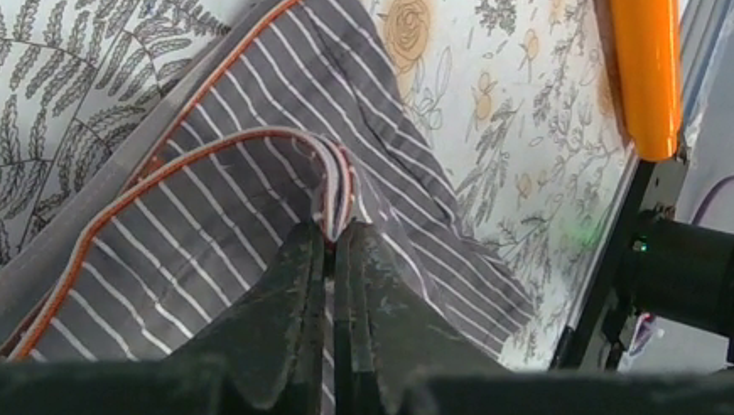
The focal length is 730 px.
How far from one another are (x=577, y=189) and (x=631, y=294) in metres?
0.095

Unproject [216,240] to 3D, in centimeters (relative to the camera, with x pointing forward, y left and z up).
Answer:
(19.9, 4.1, -0.9)

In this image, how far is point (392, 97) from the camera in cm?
24.4

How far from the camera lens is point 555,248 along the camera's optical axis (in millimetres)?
405

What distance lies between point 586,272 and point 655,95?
0.113m

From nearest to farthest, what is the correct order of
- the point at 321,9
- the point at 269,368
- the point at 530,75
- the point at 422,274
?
the point at 269,368
the point at 321,9
the point at 422,274
the point at 530,75

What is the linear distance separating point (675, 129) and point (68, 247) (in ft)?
1.222

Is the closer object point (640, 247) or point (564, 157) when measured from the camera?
point (564, 157)

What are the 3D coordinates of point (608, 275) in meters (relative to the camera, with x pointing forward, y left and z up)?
(0.457, -0.149, -0.041)

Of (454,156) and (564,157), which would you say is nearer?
(454,156)

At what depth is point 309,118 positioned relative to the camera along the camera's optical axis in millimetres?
220

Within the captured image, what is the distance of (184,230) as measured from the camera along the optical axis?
19.0cm

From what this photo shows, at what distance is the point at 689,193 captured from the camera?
1.888 feet

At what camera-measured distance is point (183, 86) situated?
191 mm

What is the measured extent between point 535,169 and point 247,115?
0.664ft

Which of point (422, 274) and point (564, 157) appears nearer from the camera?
point (422, 274)

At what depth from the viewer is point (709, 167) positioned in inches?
23.92

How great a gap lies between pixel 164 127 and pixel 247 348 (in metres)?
0.120

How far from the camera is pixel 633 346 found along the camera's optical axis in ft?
1.751

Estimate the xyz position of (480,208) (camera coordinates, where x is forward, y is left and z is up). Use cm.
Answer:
(33.1, -5.1, 0.0)

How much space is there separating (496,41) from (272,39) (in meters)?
0.140

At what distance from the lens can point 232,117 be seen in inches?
7.78

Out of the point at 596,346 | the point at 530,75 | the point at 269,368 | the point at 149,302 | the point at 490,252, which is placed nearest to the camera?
the point at 269,368
